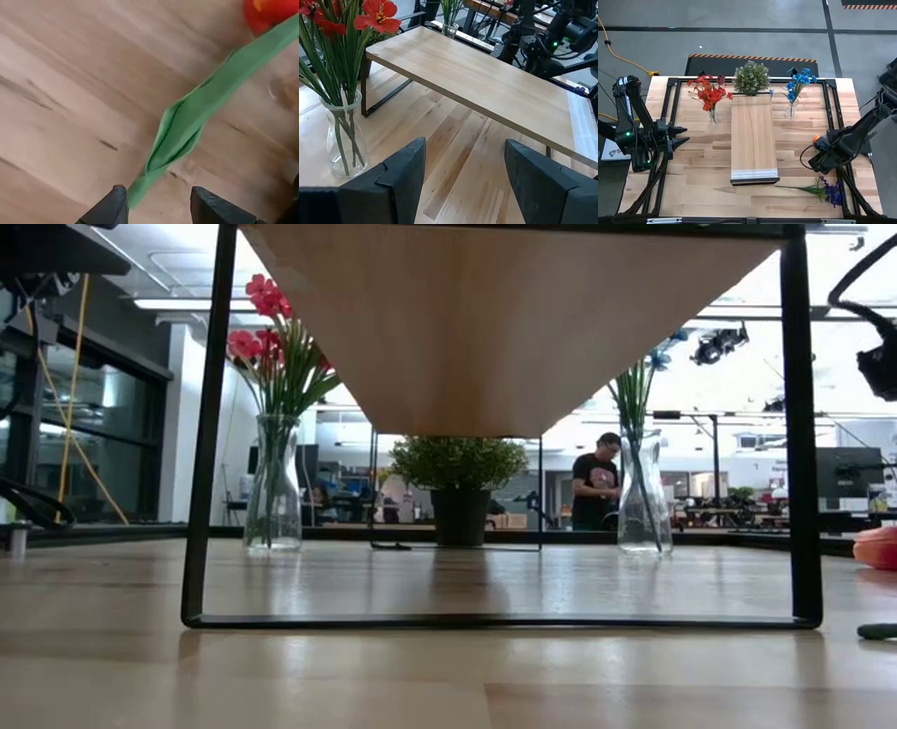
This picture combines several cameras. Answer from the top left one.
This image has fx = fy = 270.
How much should the end effector move right or left, up or down, and forward or back to get to the orange flower @ [282, 12]? Use centimetres. Just the number. Count left and down and forward as positive.
Answer: (-4.5, -6.9, 1.9)
